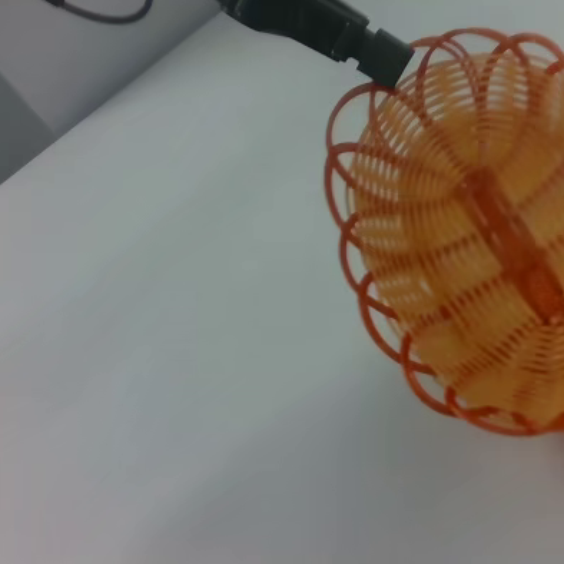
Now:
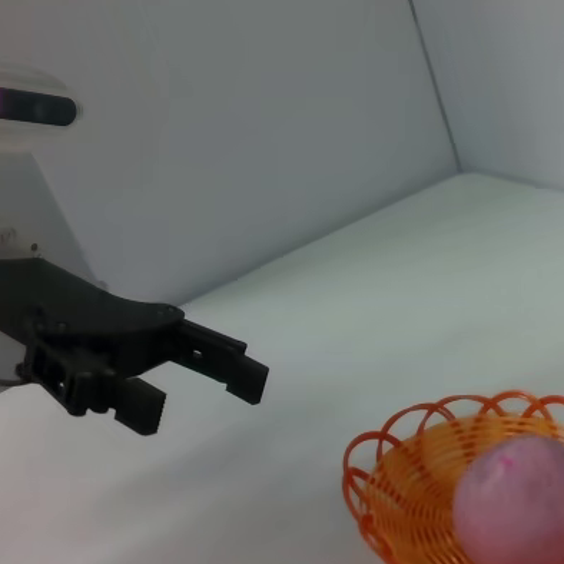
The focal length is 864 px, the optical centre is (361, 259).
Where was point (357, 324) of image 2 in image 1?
[281, 98]
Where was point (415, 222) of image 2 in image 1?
out of view
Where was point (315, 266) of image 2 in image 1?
[231, 38]
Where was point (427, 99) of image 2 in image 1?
out of view
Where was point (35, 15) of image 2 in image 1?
out of view
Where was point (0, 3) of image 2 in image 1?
out of view
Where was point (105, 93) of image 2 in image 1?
out of view
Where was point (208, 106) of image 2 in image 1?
out of view
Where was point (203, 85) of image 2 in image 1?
out of view
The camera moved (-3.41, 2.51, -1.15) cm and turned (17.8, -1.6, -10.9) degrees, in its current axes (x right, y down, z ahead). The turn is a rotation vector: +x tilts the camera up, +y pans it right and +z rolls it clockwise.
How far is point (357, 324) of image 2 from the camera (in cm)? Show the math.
Match in image 1: (281, 98)
Lens distortion: small
With the camera's turn undone = (281, 98) rotated by (-17.8, 1.6, 10.9) degrees = (312, 357)
Shift in x = 312 - 357 = -45 px
Pixels from centre = 312 - 361 = -49 px
Depth = (focal length * move right - pixels from centre * move ahead) / shift = (864 * (-3.41) - (-49) * (-1.15)) / (-45) = (-2946.24 - 56.35) / (-45) = -3002.59 / (-45) = 66.7 cm
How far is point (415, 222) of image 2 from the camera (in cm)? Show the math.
Match in image 1: out of view, so can't triangulate
Depth by eye ~ 82.8 cm
